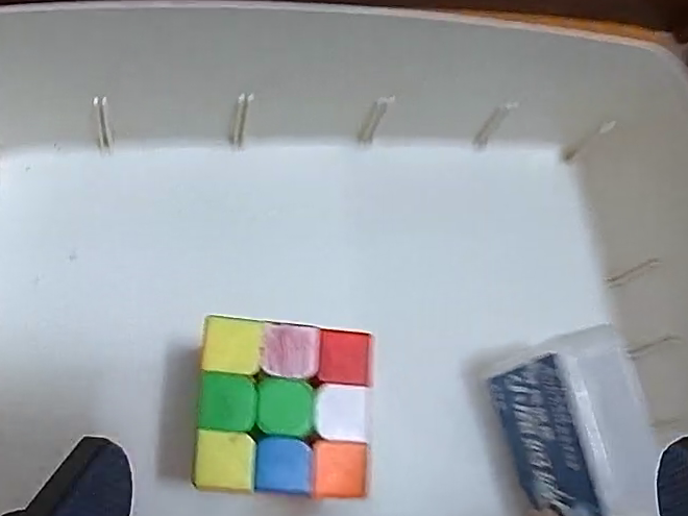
width across the colourful puzzle cube seen at (280, 393) (centimeters): 5.3
nearest pick (the colourful puzzle cube seen at (280, 393), the white tray): colourful puzzle cube
